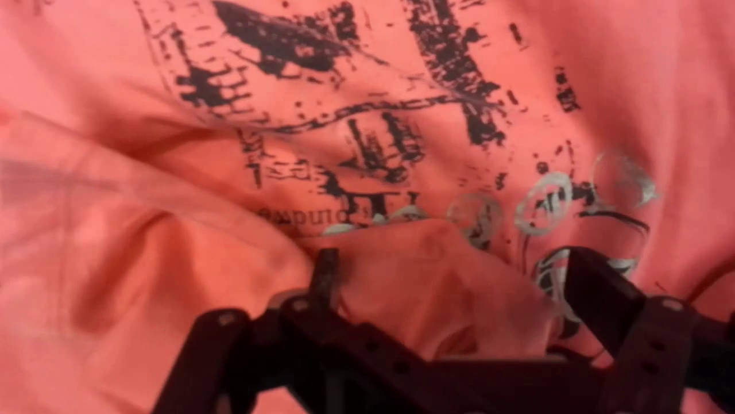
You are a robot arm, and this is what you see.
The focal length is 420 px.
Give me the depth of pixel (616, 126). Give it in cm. 15
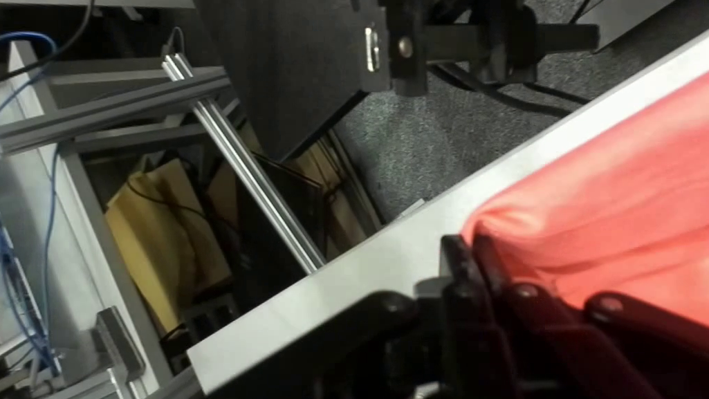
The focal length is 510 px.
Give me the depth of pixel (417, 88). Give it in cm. 26
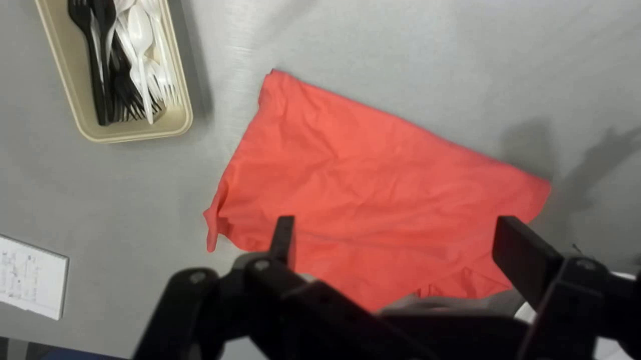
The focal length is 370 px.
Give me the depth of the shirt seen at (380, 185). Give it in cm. 48
